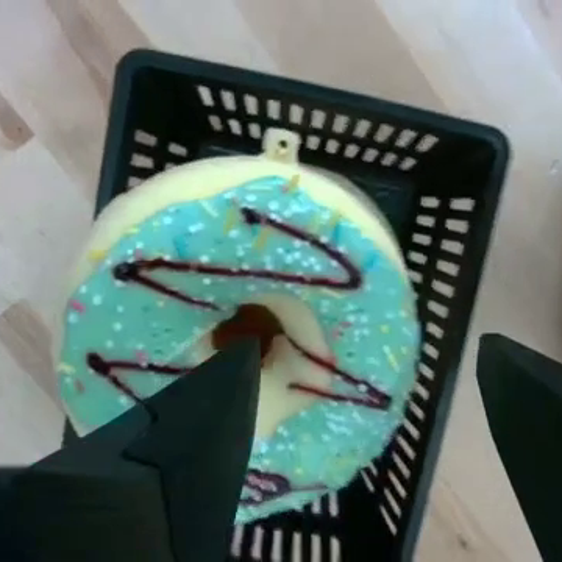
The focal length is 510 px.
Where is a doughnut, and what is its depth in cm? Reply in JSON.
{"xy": [227, 313], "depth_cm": 10.6}
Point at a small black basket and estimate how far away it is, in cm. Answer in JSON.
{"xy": [305, 86], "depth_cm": 14.2}
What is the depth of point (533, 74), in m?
0.197
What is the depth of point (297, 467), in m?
0.115
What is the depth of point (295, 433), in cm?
11.4
